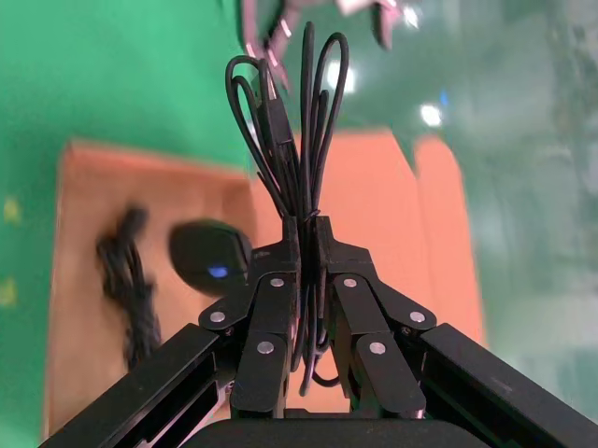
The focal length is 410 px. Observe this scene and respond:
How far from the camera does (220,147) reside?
1.498 ft

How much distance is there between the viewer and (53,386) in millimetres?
309

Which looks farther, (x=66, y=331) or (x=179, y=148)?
(x=179, y=148)

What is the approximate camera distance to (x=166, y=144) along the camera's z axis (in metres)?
0.415

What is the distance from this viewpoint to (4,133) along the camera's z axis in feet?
1.054

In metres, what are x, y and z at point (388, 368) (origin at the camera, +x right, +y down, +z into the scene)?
(0.018, 0.030, 0.084)

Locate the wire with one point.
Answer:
(279, 124)

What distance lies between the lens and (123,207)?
14.53 inches

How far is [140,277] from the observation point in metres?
0.360

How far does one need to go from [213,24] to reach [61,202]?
10.94 inches

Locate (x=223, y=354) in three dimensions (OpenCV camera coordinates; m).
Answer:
(-0.018, 0.031, 0.097)

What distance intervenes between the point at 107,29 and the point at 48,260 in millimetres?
234

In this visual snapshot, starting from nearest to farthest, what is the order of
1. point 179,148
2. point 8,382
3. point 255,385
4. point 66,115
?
point 255,385 < point 8,382 < point 66,115 < point 179,148

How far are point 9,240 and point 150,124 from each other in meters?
0.168

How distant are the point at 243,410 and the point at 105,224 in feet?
1.077

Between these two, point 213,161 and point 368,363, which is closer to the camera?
point 368,363

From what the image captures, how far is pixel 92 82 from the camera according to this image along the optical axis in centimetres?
37.6

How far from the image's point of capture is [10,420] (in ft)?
0.948
